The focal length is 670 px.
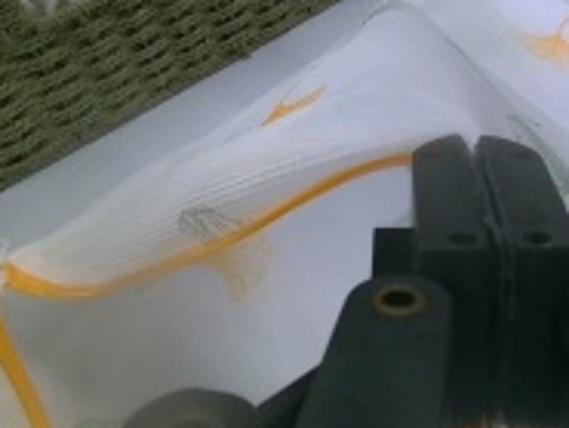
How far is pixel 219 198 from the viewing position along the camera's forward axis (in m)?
0.32

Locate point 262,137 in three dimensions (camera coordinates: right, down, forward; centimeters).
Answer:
(-1.0, -3.9, 34.1)

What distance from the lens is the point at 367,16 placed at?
15.66 inches

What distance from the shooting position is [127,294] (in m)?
0.30

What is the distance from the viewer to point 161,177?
34.0 cm

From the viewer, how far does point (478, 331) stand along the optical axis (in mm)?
79

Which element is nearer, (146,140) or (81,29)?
(81,29)

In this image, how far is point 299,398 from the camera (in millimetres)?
69

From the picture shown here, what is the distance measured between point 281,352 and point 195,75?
171 millimetres

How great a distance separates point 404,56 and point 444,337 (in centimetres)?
31.4

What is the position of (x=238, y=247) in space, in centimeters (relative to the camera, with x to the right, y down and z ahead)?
(-1.9, 1.4, 30.7)

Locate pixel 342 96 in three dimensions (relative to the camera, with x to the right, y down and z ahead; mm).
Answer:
(31, -62, 350)

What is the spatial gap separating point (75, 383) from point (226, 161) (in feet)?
0.38

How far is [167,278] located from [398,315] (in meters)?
0.24

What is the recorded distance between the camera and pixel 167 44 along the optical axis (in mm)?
356

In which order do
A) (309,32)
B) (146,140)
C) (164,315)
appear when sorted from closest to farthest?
(164,315)
(146,140)
(309,32)

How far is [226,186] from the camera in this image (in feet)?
1.06

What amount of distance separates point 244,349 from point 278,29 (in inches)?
7.76

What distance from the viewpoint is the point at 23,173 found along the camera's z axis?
1.165 ft

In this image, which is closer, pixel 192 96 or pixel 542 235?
pixel 542 235

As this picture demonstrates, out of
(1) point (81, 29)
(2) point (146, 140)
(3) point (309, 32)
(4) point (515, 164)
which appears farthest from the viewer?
(3) point (309, 32)

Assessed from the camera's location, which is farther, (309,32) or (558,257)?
(309,32)

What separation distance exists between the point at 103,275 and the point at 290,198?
8.6 cm
